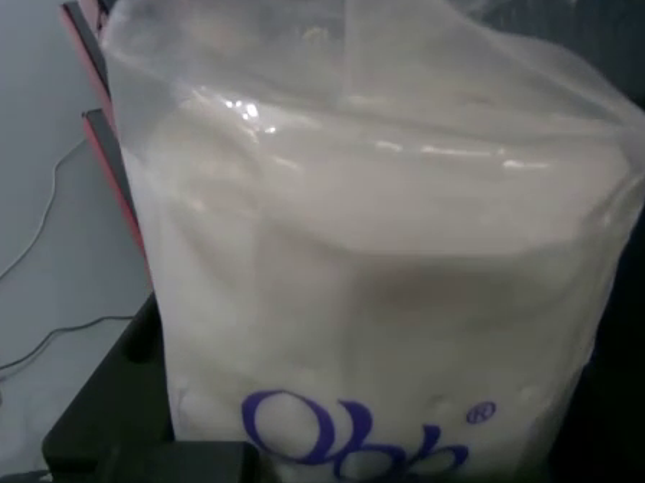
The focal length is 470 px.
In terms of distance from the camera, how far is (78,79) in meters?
1.440

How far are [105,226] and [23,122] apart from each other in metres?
0.392

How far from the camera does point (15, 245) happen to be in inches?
50.17

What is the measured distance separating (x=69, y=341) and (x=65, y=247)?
0.858 ft

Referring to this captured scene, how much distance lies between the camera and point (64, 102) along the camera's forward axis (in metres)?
1.416

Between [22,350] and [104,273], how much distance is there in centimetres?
26.3

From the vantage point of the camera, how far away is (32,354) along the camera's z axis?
117.8 centimetres

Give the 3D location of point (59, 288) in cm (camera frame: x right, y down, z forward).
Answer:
(-69.4, 12.3, 125.7)

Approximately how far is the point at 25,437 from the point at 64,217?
0.570 meters

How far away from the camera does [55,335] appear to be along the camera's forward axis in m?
1.205

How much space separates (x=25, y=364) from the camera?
116.6 centimetres

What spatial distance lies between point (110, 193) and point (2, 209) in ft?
0.903

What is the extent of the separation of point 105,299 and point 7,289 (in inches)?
9.30

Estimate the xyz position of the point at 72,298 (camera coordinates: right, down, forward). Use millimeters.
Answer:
(-659, 150, 1255)

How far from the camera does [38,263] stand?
1267 mm

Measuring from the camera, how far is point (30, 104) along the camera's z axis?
1387 mm

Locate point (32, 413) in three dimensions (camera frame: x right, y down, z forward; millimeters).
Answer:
(-684, 406, 1123)

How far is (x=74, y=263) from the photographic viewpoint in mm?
1290
